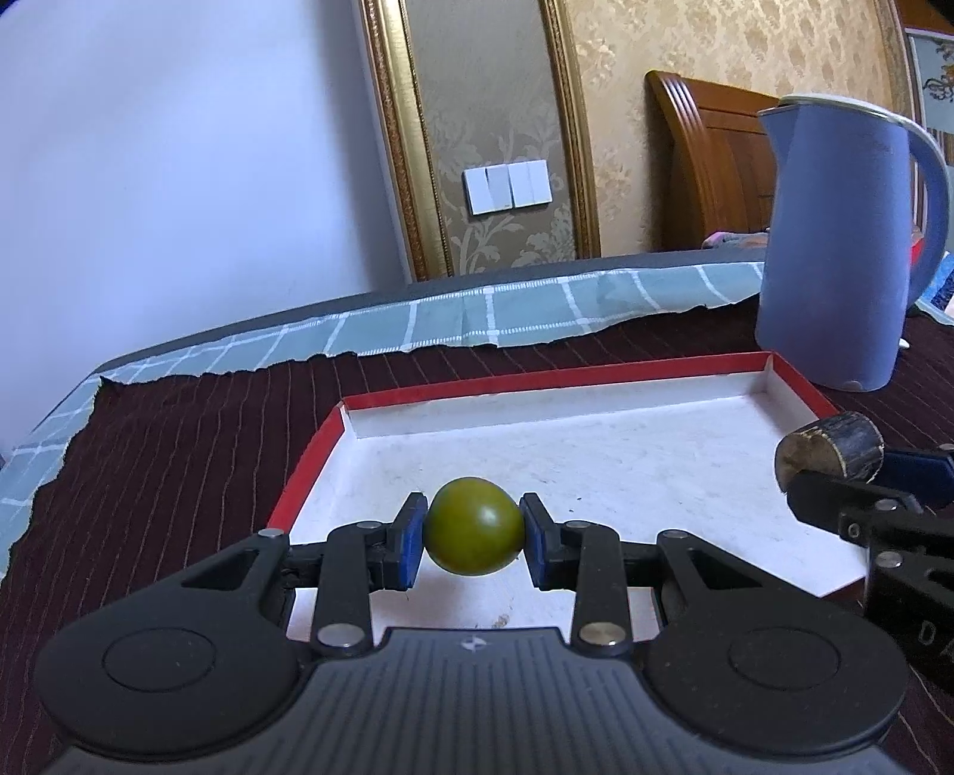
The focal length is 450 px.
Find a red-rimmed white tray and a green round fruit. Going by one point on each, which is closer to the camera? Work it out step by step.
Red-rimmed white tray: pixel (641, 450), depth ~ 25.8 cm
Green round fruit: pixel (471, 523), depth ~ 12.9 cm
Depths: 12.9 < 25.8
Closer to the camera: green round fruit
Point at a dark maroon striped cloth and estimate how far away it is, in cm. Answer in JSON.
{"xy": [177, 467], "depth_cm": 31.8}
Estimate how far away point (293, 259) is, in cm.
82.2
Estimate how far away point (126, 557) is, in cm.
23.2
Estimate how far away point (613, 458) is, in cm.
25.6
